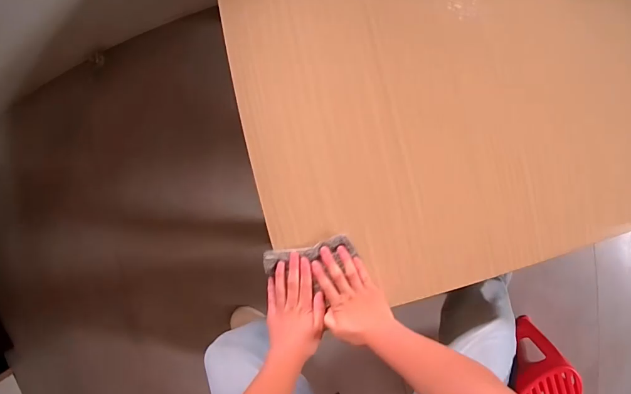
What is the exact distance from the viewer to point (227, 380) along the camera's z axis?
0.582 meters

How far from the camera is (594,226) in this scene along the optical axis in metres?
0.566

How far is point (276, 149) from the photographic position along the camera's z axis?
0.578 meters

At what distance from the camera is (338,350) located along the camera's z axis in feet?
3.583

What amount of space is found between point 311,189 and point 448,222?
217 mm

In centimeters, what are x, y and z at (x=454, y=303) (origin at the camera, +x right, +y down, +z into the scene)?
(31.9, 24.1, 81.8)

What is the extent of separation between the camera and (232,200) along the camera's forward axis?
1052 mm

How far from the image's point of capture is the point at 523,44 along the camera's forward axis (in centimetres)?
57.2

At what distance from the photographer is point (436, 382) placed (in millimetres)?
323

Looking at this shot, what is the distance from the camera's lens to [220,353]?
63.0cm

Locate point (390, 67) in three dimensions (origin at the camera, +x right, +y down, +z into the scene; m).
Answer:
(0.113, -0.207, 0.576)

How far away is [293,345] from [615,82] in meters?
0.763

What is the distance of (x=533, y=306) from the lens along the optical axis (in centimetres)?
109.4

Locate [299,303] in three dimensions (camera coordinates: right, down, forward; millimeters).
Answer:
(-25, 157, 555)
